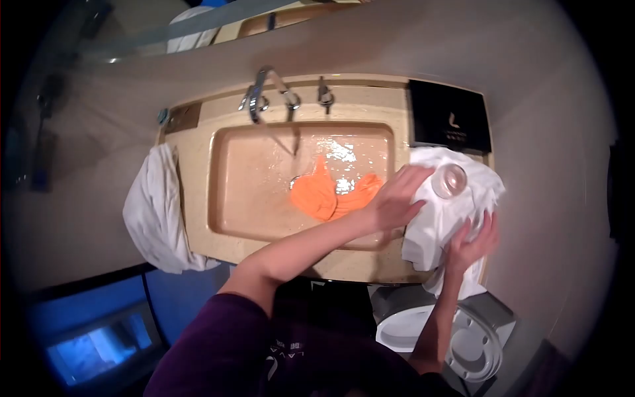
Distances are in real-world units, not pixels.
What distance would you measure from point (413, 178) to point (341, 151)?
1.063 feet

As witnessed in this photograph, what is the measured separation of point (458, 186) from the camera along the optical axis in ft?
1.38

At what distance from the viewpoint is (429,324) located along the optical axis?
0.33 metres

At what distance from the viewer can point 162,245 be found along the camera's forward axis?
575mm

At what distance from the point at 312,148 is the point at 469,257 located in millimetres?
548

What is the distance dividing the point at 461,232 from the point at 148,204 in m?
0.88

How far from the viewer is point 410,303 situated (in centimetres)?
117.8

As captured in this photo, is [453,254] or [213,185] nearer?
[453,254]

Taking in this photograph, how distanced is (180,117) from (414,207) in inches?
33.25

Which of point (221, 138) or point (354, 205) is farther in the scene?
point (221, 138)

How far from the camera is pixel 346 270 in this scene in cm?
52.0

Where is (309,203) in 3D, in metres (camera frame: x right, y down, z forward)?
(-0.010, 0.034, 0.628)

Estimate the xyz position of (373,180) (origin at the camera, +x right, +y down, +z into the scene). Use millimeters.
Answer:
(188, -38, 604)

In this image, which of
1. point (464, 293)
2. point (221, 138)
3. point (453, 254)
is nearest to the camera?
point (453, 254)

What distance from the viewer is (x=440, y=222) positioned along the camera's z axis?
0.46m

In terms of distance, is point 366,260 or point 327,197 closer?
point 366,260

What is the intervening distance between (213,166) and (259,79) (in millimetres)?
411

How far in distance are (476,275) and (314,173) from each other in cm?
59.8

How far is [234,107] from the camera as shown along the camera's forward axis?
640 mm

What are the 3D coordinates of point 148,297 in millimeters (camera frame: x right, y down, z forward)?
(-2065, 1316, 1682)

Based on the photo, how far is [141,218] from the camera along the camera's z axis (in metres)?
0.49

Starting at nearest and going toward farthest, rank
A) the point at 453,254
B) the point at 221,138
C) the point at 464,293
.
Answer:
the point at 453,254
the point at 464,293
the point at 221,138

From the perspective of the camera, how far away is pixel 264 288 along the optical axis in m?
0.27
